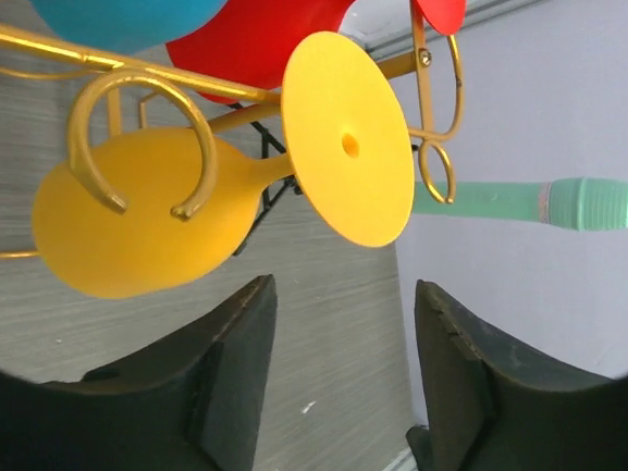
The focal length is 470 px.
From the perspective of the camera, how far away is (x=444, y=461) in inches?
3.81

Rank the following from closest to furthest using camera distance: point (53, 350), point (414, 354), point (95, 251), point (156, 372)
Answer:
point (156, 372)
point (95, 251)
point (53, 350)
point (414, 354)

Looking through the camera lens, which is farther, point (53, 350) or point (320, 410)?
point (320, 410)

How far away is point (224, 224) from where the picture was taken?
0.205m

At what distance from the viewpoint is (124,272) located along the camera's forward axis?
0.213 meters

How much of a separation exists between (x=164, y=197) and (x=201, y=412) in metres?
0.133

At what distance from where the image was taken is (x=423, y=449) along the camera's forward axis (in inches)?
15.81

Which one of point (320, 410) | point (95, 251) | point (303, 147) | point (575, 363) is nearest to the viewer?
point (303, 147)

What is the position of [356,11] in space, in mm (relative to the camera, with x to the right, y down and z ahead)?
(70, -364, 751)

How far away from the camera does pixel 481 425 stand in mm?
69

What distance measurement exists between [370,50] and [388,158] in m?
0.781

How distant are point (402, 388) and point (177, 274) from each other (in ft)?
2.287

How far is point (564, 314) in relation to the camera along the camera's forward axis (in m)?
0.717

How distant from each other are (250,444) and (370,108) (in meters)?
0.120

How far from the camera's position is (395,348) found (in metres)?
0.826

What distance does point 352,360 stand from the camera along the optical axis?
72.1 centimetres

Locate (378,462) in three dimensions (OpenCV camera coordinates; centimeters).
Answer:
(10.4, 36.3, 74.7)

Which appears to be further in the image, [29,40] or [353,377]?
[353,377]

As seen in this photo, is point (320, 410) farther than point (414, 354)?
No

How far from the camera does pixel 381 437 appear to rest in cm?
76.2

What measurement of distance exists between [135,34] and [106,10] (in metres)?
0.017

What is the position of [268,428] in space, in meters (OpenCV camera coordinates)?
(-0.054, 0.231, 0.572)

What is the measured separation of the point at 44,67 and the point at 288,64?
0.367 m
